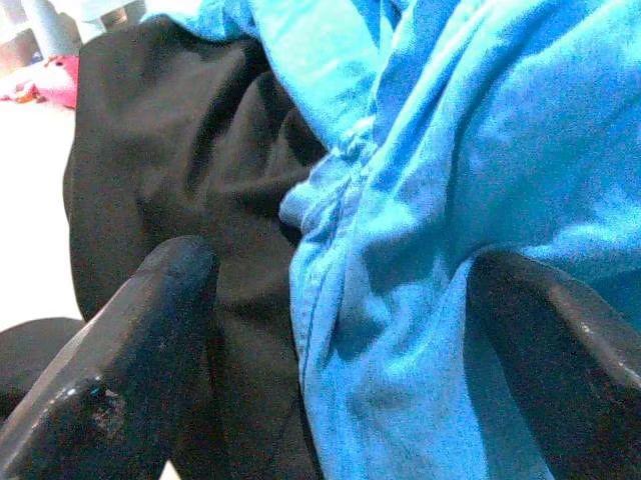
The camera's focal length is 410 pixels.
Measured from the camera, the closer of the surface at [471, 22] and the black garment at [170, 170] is the surface at [471, 22].
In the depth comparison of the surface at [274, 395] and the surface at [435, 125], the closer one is the surface at [435, 125].
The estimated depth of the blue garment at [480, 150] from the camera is 0.086 m.
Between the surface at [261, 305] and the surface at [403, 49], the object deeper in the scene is the surface at [261, 305].
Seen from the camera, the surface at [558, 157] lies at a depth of 0.083 m.
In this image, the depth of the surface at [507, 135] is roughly 0.082 m.
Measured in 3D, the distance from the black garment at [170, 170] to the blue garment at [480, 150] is 0.118 m.
